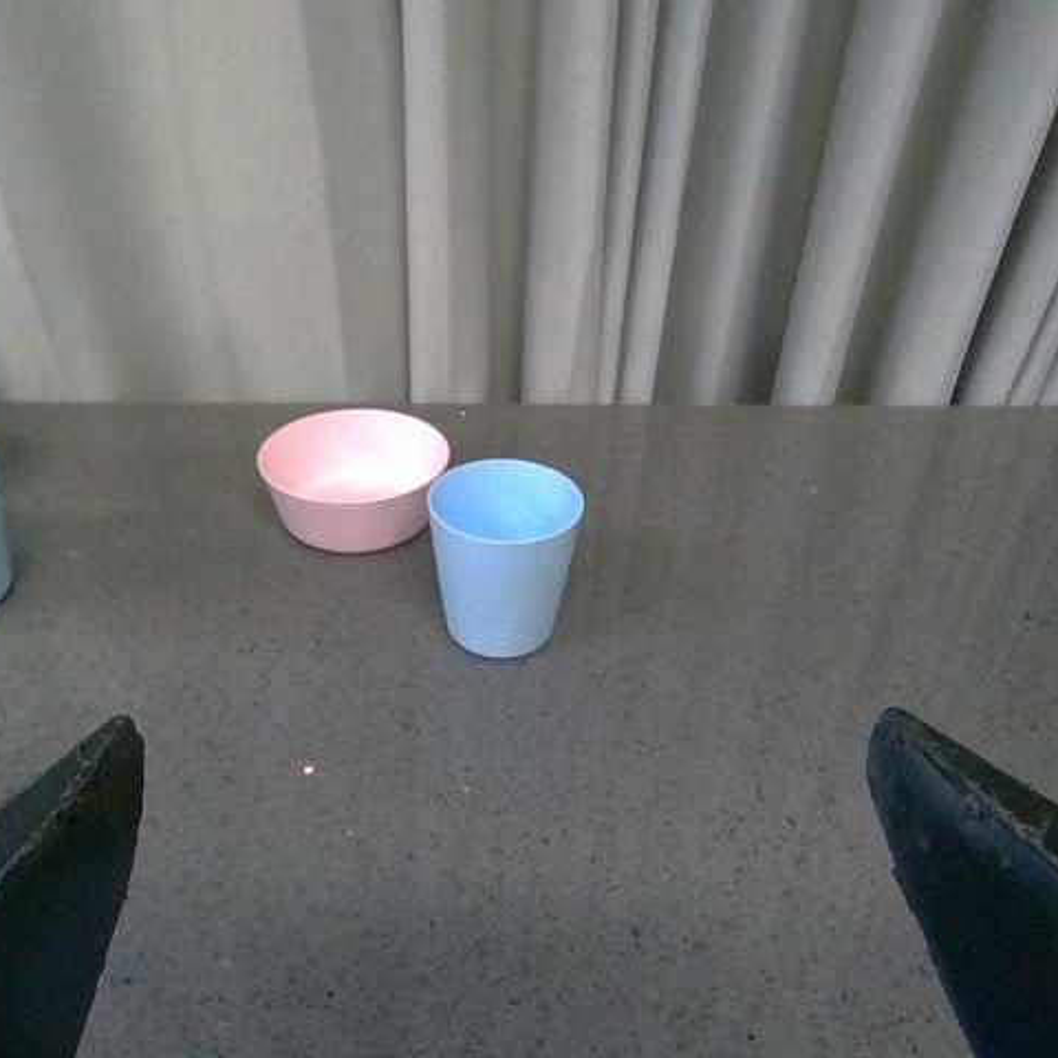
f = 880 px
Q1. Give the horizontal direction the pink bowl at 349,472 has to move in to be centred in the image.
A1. Right

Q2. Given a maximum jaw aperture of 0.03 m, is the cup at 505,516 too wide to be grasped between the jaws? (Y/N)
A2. Y

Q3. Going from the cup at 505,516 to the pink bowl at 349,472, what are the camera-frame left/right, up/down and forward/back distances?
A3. 0.097 m left, then 0.034 m up, then 0.132 m forward

